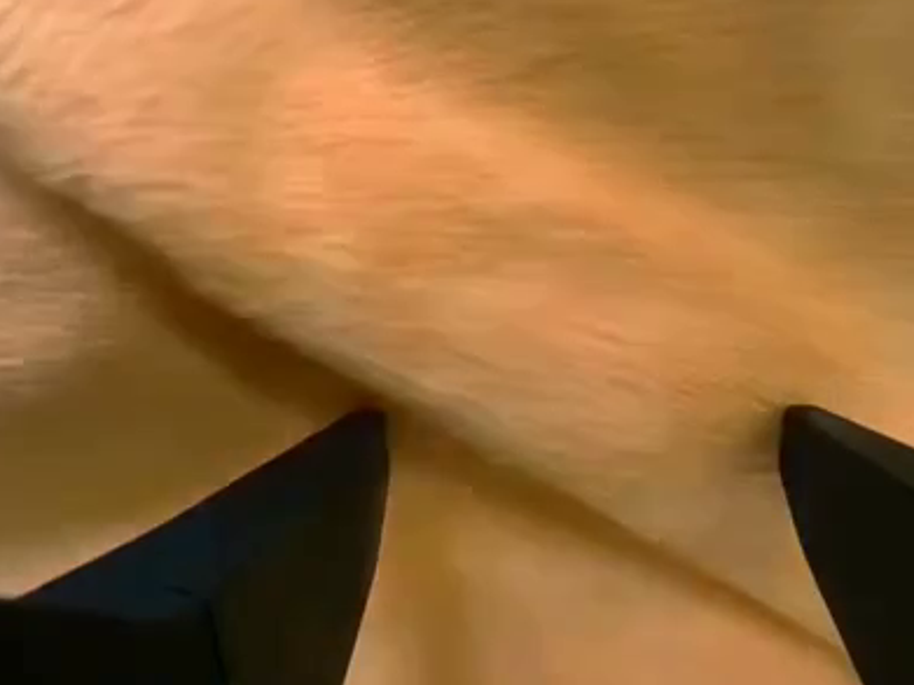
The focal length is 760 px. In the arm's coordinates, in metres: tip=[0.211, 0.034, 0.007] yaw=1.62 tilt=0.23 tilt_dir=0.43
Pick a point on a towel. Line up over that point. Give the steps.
Towel: pixel (580, 169)
Going straight down, the gripper lands at: (597, 439)
Error right in the image ≈ -0.002 m
Error up in the image ≈ 0.036 m
Image right, in the arm's axes = (cos(yaw), sin(yaw)) = (cos(1.62), sin(1.62)) = (-0.049, 0.999)
Image up, in the arm's axes = (-sin(yaw), cos(yaw)) = (-0.999, -0.049)
Move = error right × image right + error up × image up = -0.002 × (-0.049, 0.999) + 0.036 × (-0.999, -0.049) = (-0.036, -0.004) m
Target = tip + move = (0.211, 0.034) + (-0.036, -0.004) = (0.175, 0.030) m
Distance to move = √((-0.036)² + (-0.004)²) = 0.036 m
Already lined up (within 0.02 m)? 0.036 ≥ 0.02, so no
